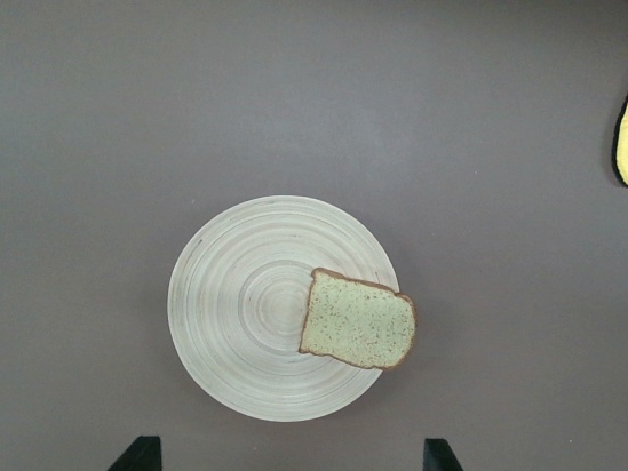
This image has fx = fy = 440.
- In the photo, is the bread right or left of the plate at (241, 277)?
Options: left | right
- right
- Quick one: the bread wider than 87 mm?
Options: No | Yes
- Yes
